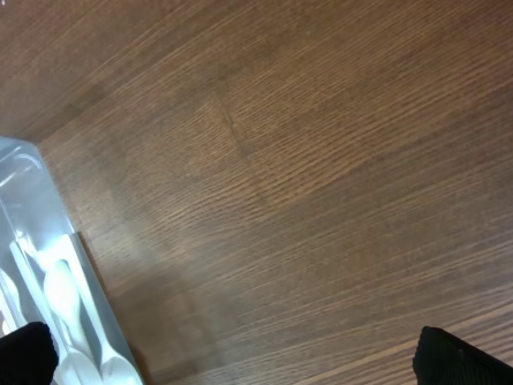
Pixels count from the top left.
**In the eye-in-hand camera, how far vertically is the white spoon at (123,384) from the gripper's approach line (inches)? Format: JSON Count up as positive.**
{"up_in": -8}

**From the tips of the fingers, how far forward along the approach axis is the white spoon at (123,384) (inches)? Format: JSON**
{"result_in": 6}

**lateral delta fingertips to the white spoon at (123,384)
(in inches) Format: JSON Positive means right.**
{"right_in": -4}

